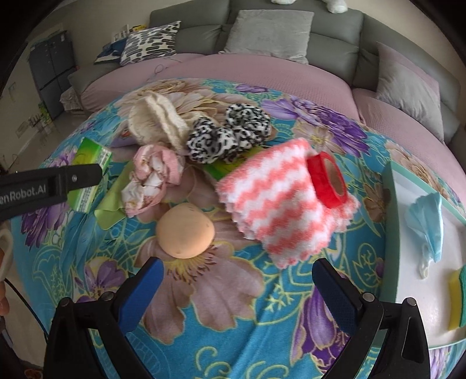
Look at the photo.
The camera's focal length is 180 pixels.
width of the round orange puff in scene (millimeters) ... 49
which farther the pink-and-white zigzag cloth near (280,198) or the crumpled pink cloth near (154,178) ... crumpled pink cloth
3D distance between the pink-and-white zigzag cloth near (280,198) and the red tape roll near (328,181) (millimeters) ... 48
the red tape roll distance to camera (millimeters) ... 137
